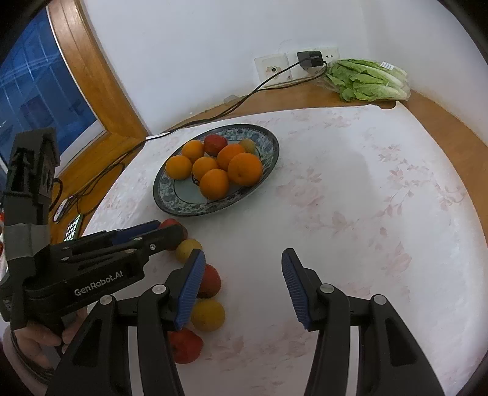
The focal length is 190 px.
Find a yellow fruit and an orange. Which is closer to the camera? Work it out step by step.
Yellow fruit: pixel (207, 312), depth ≈ 11.7 cm
Orange: pixel (244, 169), depth ≈ 18.0 cm
Comparison: 11.7 < 18.0
Closer to the camera: yellow fruit
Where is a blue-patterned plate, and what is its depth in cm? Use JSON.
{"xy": [178, 197], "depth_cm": 22.7}
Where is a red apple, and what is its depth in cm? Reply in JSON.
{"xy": [187, 345], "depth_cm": 10.0}
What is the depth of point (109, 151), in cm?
41.1
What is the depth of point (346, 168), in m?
0.187
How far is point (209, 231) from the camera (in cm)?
18.8
